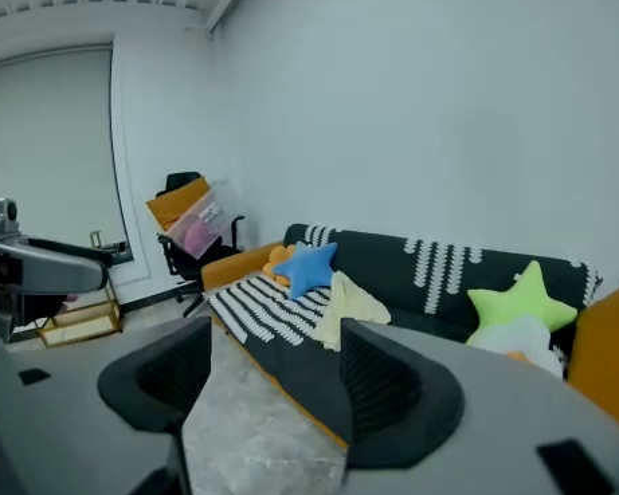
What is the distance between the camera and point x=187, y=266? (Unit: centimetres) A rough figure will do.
Approximately 121 centimetres.
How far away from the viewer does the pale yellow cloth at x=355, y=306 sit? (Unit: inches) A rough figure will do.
I'd estimate 34 inches.
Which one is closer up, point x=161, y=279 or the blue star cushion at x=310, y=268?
The blue star cushion at x=310, y=268.
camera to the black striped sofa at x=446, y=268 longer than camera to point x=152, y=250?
No
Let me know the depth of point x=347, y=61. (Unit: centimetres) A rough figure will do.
Close to 75 centimetres.
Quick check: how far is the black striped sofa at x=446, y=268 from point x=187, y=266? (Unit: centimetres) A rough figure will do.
Estimated: 143 centimetres.
